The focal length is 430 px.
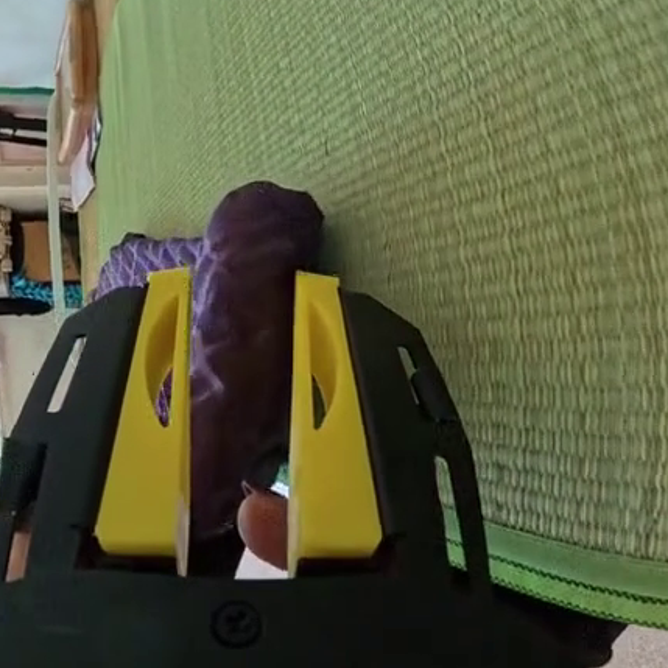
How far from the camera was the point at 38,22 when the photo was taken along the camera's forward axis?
3.529 ft

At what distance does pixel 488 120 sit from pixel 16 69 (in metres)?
2.021

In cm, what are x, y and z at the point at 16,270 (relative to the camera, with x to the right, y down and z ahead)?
(-240.1, -45.8, 270.0)

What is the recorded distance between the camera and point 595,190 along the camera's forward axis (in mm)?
173

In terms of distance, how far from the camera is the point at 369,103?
270 mm

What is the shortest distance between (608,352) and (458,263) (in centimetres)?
9.2

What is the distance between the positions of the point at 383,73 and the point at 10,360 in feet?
13.670

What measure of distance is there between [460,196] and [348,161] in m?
0.101

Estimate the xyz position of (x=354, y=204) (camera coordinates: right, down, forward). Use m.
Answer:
(0.016, -0.089, 0.297)

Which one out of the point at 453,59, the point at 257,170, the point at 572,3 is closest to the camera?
the point at 572,3

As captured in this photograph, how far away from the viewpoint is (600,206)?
0.565 feet

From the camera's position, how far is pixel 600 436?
0.600ft

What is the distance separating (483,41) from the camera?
199 millimetres

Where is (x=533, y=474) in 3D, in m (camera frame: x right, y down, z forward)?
(0.103, 0.071, 0.210)

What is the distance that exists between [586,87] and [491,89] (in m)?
0.053

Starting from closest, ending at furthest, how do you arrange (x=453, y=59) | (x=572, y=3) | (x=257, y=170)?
(x=572, y=3)
(x=453, y=59)
(x=257, y=170)

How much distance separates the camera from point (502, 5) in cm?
18.4

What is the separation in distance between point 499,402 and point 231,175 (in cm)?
36.8

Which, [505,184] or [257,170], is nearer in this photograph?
[505,184]

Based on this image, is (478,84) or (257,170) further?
(257,170)

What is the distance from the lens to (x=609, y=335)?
0.177 metres

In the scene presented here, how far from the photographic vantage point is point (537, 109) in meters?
0.186

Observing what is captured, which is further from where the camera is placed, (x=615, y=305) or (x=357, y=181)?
(x=357, y=181)
